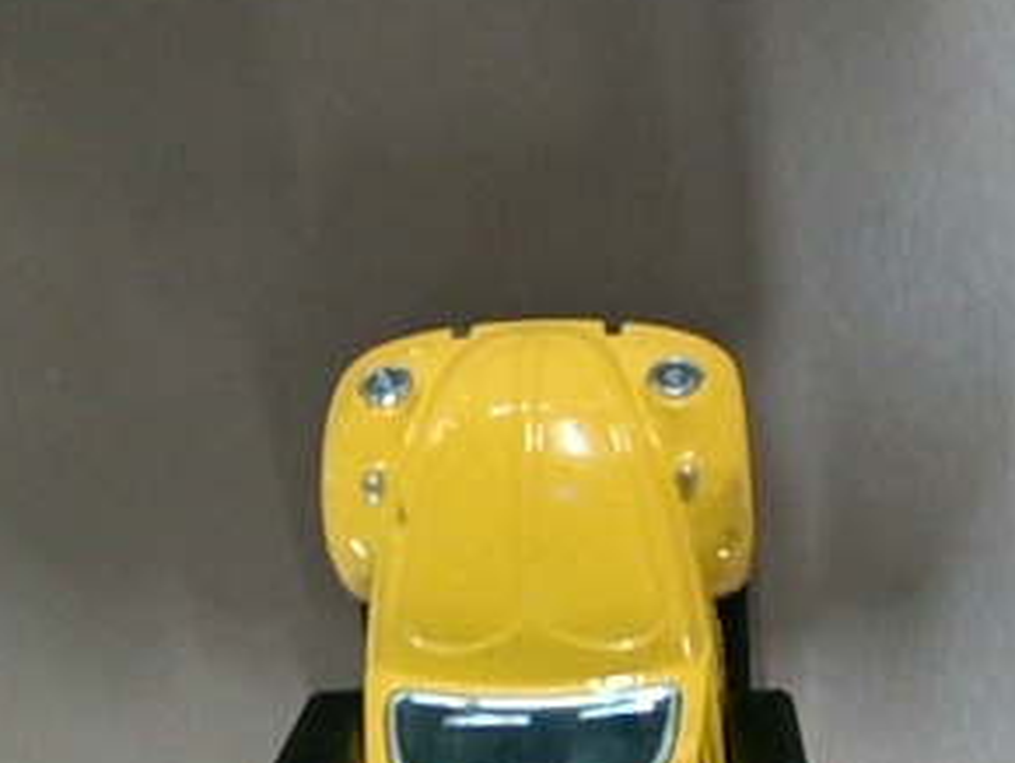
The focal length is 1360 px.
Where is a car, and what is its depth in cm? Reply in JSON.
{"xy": [537, 481], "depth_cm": 13.1}
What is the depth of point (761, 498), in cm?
16.5
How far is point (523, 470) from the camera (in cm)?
13.2
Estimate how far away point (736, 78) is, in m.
0.16
